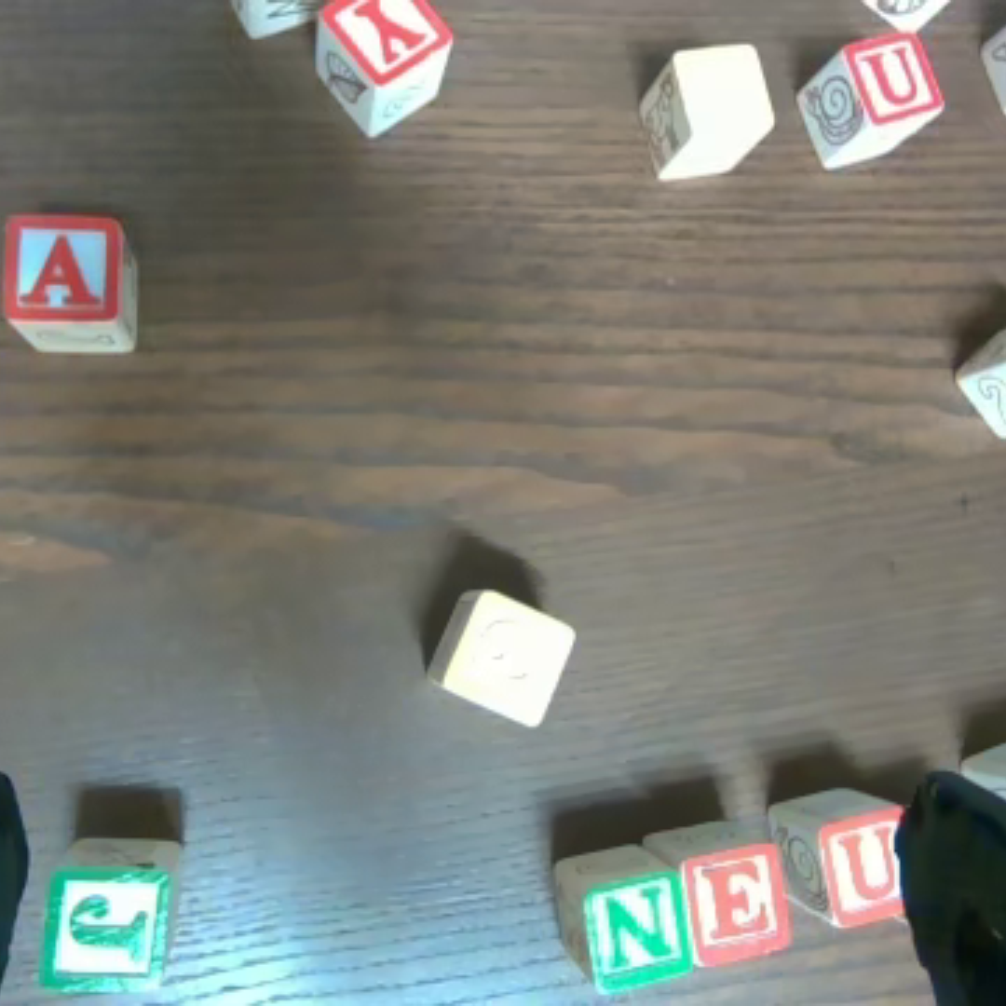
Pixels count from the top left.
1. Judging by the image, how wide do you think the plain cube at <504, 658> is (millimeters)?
36 millimeters
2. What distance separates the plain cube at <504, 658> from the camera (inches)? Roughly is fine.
10 inches
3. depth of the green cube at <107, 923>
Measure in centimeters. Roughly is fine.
23 centimeters
